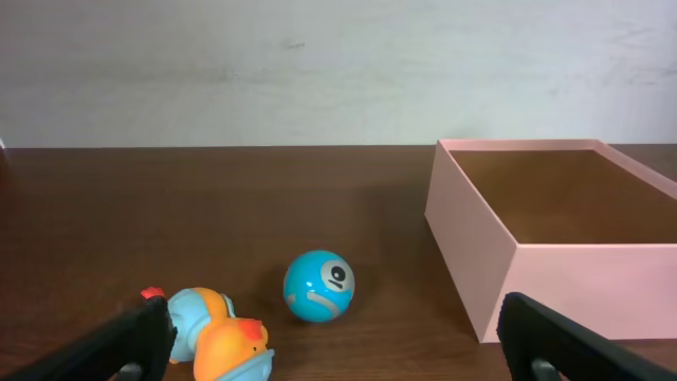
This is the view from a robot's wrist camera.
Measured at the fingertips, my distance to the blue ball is 169 millimetres.
